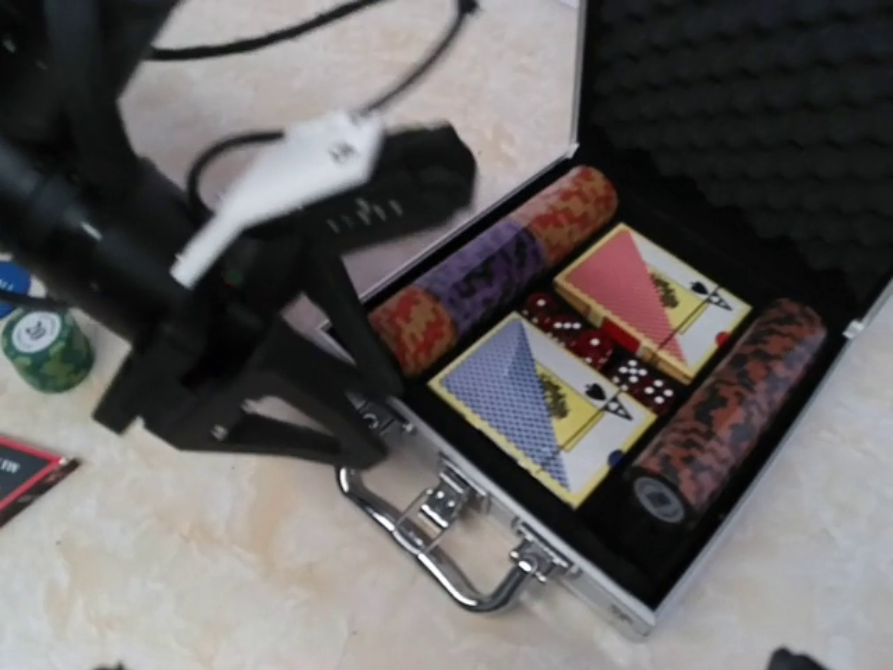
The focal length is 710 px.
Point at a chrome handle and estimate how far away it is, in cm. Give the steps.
Position in the image: (441, 503)
Opposite edges: (417, 561), (474, 492)
Size in pixels = √((474 - 417)² + (561 - 492)²) = 89 px
True size ≈ 3.9 cm
Depth = focal length × true size / size in pixels = 710 × 3.9 / 89 = 31.1 cm
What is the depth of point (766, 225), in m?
0.37
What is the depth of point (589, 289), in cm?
37.4
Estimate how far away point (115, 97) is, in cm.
19.4
